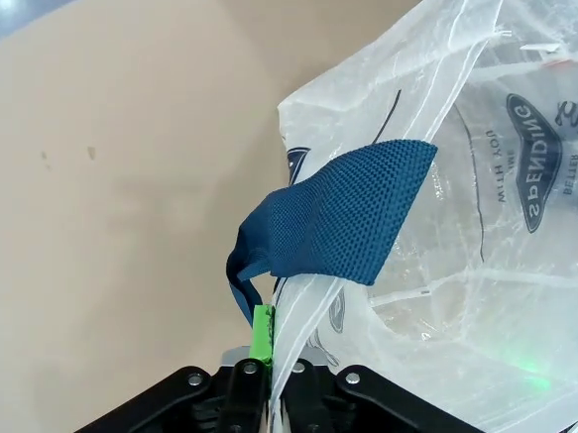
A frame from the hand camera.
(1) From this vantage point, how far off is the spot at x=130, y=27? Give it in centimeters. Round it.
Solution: Looks like 33 centimeters.
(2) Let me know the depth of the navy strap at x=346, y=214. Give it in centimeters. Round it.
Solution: Looks like 10 centimeters.
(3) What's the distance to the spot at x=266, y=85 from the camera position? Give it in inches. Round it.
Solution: The depth is 14 inches.
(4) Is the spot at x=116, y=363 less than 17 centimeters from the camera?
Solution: No
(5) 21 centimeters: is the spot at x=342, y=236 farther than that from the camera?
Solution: No
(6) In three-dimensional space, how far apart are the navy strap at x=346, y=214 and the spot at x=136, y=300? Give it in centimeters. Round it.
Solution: About 31 centimeters.
